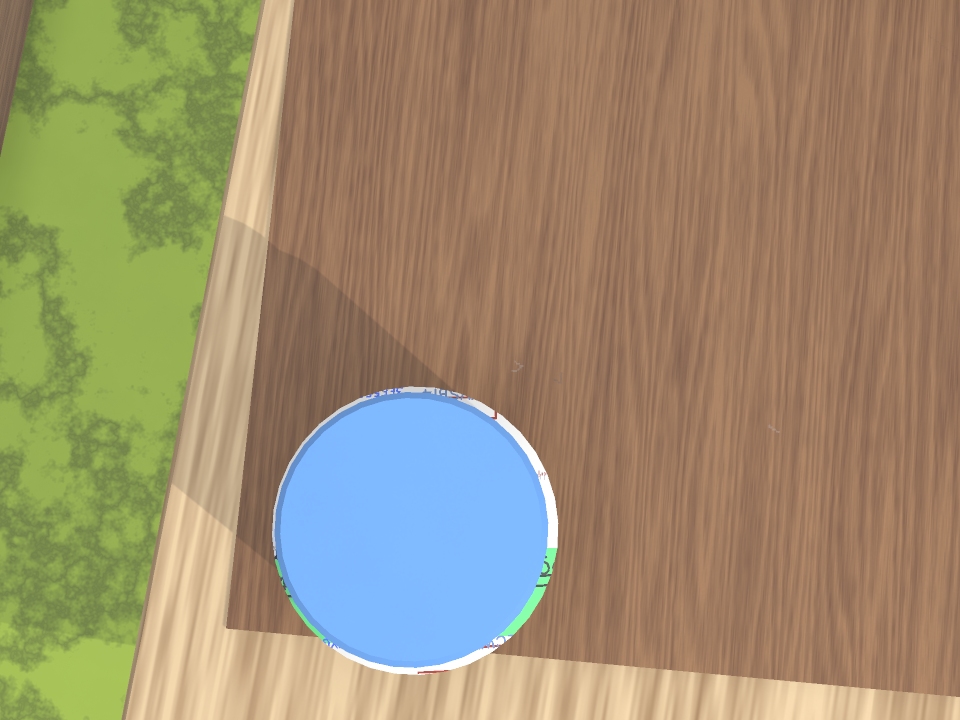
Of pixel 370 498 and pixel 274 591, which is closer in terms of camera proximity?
pixel 370 498

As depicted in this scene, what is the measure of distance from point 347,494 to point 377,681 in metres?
0.116

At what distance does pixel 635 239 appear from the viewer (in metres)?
0.552

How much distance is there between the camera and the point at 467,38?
562 millimetres

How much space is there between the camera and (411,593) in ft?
1.451

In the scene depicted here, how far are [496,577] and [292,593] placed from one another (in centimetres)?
6.0

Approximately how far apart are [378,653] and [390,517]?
0.130ft

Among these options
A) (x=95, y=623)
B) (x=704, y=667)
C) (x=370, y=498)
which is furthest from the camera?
(x=95, y=623)

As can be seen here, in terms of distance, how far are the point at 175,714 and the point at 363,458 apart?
15.0cm

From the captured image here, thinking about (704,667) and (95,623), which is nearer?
(704,667)

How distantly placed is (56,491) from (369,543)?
78.2cm

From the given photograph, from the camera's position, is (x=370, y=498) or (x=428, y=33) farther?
(x=428, y=33)

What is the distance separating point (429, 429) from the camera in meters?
0.448

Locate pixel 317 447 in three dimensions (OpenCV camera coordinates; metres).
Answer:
(-0.048, 0.026, 0.448)

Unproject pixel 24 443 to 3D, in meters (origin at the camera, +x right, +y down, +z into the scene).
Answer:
(-0.353, 0.065, 1.173)

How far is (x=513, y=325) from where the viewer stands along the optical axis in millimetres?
549

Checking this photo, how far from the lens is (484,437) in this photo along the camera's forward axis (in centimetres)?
44.7

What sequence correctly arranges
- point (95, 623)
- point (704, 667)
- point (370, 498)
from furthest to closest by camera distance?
1. point (95, 623)
2. point (704, 667)
3. point (370, 498)

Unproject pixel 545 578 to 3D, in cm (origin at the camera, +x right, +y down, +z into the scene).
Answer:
(2.0, 6.7, 46.1)

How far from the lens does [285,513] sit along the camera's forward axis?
17.55 inches

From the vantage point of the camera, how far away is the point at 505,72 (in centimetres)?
56.0

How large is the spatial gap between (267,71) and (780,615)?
0.895 ft

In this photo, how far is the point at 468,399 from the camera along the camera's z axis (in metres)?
0.468
